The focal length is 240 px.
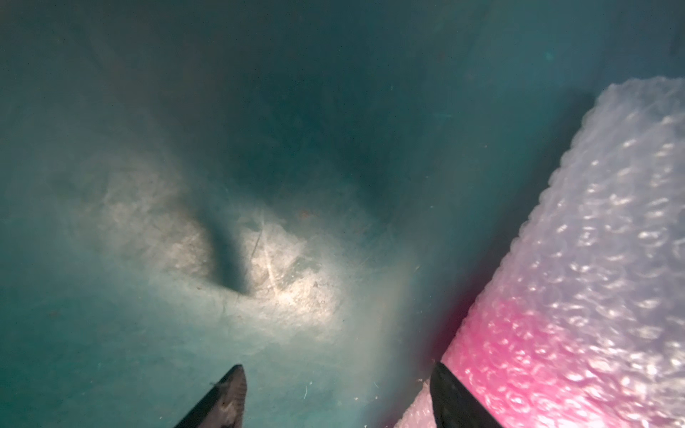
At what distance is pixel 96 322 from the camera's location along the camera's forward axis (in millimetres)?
101

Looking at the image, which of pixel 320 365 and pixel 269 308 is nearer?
pixel 269 308

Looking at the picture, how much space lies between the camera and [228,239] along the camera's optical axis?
10.0cm

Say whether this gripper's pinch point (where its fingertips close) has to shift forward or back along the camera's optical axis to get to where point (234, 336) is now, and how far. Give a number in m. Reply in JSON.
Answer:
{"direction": "forward", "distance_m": 0.027}

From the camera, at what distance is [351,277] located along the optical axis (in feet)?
0.411

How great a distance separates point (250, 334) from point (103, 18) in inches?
4.90

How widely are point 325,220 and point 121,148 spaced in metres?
0.075

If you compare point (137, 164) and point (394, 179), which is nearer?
point (137, 164)

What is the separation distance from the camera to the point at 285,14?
7.5 centimetres

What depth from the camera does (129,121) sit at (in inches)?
3.00

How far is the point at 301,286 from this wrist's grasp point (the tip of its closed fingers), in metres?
0.036

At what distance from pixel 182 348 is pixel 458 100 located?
16.7 cm

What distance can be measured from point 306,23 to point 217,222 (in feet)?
0.244

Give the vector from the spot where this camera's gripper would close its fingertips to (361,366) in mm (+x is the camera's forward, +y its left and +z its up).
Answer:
(65, -15, -42)

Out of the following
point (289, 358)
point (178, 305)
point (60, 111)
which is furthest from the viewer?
point (289, 358)

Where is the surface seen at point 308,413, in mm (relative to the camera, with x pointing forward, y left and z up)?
(169, 22, -129)

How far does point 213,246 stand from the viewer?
0.100 meters

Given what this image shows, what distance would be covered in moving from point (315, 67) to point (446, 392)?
111mm

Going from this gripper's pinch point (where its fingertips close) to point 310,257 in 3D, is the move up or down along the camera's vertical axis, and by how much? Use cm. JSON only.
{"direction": "up", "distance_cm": 3.3}

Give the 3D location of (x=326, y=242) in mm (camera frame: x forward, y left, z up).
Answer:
(112, 6, -10)

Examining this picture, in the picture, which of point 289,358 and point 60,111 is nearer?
point 60,111

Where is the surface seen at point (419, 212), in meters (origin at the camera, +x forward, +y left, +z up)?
(0.118, -0.040, 0.003)

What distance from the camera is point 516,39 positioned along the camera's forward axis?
9.5 centimetres

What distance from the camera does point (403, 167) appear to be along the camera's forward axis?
0.106 metres

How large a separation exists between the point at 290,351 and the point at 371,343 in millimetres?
51

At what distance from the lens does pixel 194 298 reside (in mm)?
108

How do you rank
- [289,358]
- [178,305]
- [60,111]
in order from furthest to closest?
[289,358] > [178,305] > [60,111]
